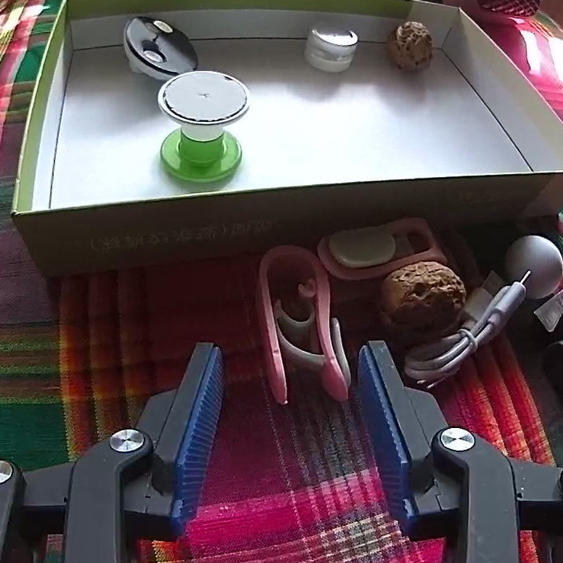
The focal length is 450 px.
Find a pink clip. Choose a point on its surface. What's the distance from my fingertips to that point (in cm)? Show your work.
Where the fingertips would meet: at (288, 356), depth: about 13.1 cm
Pink clip: at (294, 276), depth: about 14.4 cm
Forward = object depth - fingertip depth = 14.4 - 13.1 = 1.3 cm
Right of the fingertips: about 0.2 cm
Down from the fingertips: about -2.3 cm
Straight-line distance = sqrt(forward^2 + right^2 + down^2) = sqrt(1.3^2 + 0.2^2 + (-2.3)^2) = 2.6 cm
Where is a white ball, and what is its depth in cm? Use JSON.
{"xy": [532, 253], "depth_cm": 15.6}
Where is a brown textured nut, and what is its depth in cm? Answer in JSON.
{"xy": [411, 43], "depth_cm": 22.8}
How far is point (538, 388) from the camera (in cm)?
14.7
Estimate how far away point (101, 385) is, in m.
0.123
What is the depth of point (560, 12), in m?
0.607
